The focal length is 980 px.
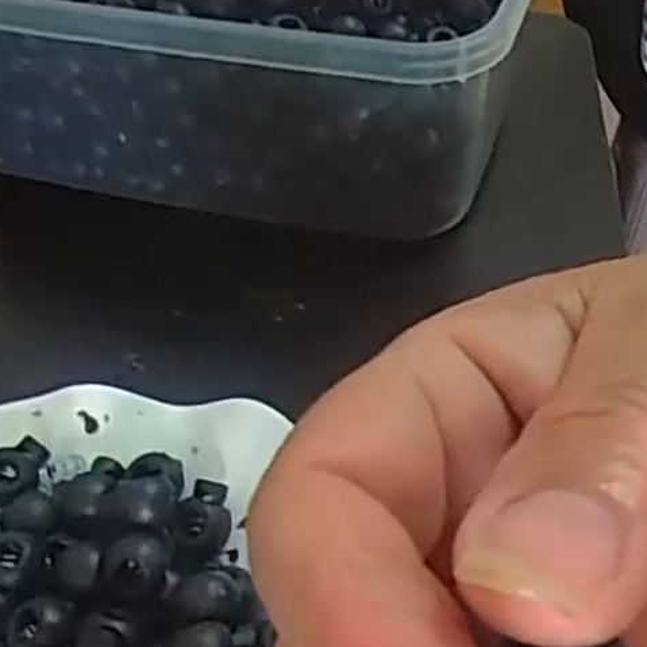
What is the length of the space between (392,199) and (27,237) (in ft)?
0.516

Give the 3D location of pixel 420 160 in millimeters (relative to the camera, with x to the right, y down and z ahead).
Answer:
(34, -57, 339)

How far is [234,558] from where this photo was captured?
26.3cm

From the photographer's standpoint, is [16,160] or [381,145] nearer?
[381,145]

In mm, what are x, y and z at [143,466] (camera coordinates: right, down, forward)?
(-48, 39, 270)

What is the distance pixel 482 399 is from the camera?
0.441ft

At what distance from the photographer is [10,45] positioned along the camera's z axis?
13.45 inches

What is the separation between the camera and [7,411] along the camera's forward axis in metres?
0.286

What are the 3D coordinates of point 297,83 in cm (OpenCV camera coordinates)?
(-0.8, -7.7, 31.3)

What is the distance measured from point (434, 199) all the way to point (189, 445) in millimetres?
136

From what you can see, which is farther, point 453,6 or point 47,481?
point 453,6

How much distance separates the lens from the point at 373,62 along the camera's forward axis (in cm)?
29.8

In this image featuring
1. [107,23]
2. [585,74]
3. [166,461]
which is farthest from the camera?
[585,74]

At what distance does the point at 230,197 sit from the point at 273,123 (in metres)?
0.044

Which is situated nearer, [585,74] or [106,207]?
[106,207]

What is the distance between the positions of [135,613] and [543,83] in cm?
35.1

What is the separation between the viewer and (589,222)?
55.4 cm

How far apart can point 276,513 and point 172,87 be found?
9.60 inches

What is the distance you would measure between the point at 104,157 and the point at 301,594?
0.969 ft

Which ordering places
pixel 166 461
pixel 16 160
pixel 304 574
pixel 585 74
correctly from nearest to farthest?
pixel 304 574, pixel 166 461, pixel 16 160, pixel 585 74

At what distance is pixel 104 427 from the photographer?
279 millimetres

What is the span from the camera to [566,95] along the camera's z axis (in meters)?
0.499

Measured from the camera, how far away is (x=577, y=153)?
526 millimetres
